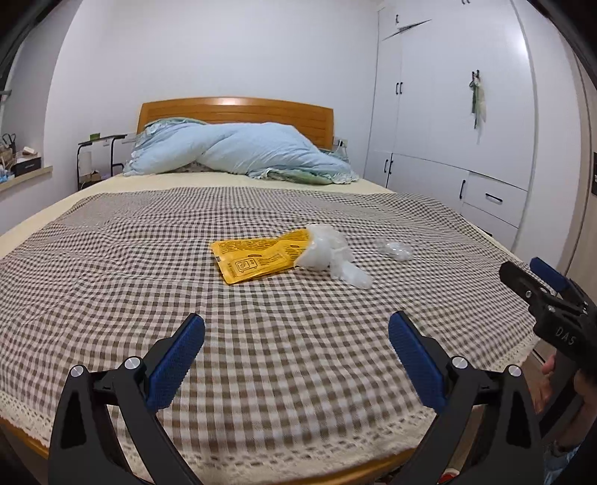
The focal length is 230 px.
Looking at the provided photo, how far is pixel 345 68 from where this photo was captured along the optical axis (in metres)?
1.684

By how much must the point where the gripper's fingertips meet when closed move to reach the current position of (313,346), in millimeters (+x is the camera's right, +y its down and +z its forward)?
(17, 51, 63)

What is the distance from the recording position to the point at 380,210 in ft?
2.424

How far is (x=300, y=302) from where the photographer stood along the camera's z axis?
0.255 meters

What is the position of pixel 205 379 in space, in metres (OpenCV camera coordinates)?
(-0.069, 0.098, 0.147)

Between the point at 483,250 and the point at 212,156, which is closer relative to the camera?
the point at 483,250

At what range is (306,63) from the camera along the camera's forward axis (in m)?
1.601

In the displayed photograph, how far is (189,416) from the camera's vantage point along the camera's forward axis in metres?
0.115

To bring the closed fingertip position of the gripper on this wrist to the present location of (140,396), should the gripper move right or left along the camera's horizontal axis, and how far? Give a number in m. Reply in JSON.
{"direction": "left", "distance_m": 0.046}

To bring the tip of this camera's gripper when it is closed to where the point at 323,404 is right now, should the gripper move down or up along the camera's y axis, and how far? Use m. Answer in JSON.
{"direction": "down", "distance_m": 0.076}

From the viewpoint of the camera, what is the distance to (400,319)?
95 millimetres

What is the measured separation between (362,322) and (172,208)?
1.746ft

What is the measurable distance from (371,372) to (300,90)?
2.197 meters

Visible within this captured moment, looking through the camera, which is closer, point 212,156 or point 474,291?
point 474,291

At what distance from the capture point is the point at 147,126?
1.348 meters

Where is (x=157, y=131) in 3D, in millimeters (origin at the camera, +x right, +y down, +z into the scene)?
(-992, -861, 1274)

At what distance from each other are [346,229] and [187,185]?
0.700 meters

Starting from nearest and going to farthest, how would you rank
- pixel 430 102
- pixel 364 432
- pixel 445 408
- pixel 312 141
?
pixel 445 408, pixel 364 432, pixel 430 102, pixel 312 141

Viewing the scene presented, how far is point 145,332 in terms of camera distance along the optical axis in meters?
0.171

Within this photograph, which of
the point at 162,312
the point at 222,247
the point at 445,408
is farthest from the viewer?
the point at 222,247

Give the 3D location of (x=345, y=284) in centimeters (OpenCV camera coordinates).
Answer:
(7.0, 4.6, 31.1)

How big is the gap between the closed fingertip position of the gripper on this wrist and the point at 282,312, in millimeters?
110

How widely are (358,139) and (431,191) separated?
1025mm

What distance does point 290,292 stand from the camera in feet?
0.883

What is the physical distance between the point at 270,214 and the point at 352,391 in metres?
0.440

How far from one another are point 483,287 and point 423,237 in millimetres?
234

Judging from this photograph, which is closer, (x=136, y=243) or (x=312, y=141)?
(x=136, y=243)
